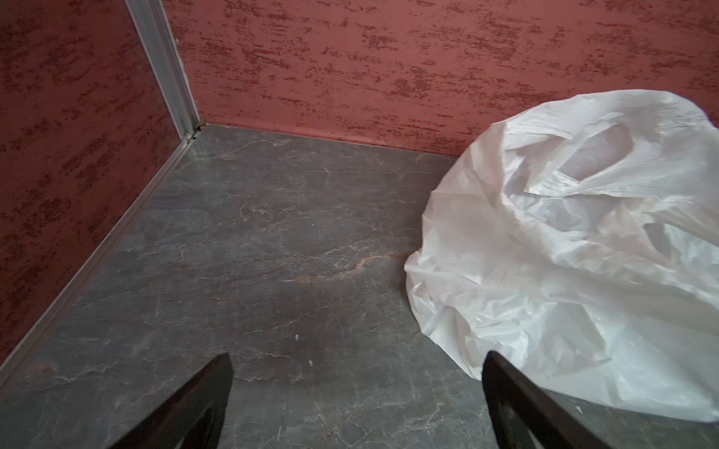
Give the depth of the spot at pixel x=586, y=376 relative to the camera.

Approximately 8.1 in.

Could you work out the distance between the spot at pixel x=111, y=94 and the spot at pixel x=348, y=92?

roughly 14.2 in

what is distance of the spot at pixel x=60, y=156 to the camera

Roughly 11.7 in from the viewpoint.

which of the spot at pixel x=348, y=92 and the spot at pixel x=648, y=234 does the camera see from farther away

The spot at pixel x=348, y=92, by depth.

Kindly provide the distance between the spot at pixel x=648, y=234 and the spot at pixel x=586, y=376.

About 4.5 in, straight-line.

Give me the depth of the spot at pixel x=267, y=80.

It's 18.5 in away.

